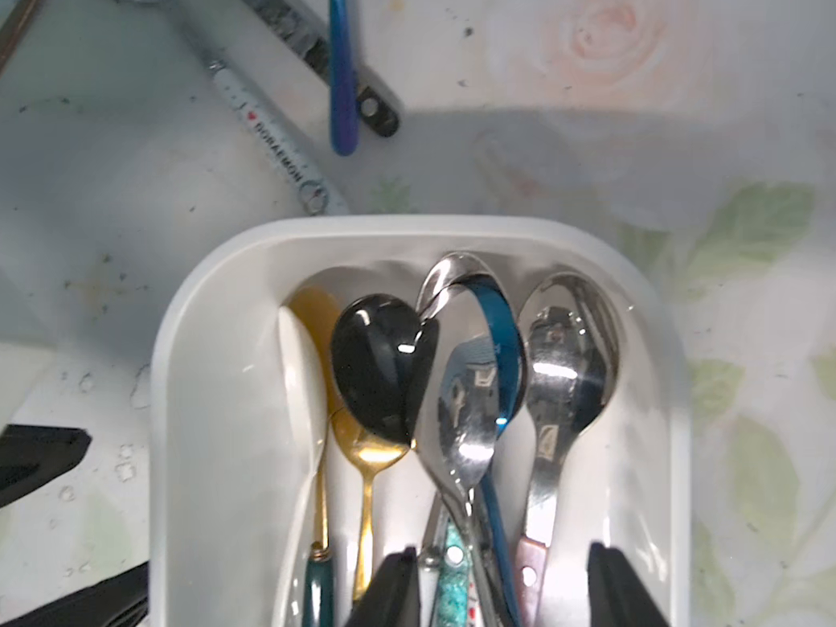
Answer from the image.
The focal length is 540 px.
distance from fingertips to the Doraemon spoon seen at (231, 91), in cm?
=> That's about 21.4 centimetres.
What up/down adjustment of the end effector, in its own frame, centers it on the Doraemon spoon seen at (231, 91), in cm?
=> The gripper should go 4.2 centimetres up.
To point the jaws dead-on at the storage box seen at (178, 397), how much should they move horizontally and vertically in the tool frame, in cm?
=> Shift 9.3 centimetres left and 2.2 centimetres down.
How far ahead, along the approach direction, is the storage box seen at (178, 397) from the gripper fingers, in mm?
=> Something like 65 millimetres.
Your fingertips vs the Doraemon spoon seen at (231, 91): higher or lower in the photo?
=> In the photo, the fingertips appear lower than the Doraemon spoon seen at (231, 91).
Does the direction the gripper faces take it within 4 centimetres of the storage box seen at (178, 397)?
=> No.
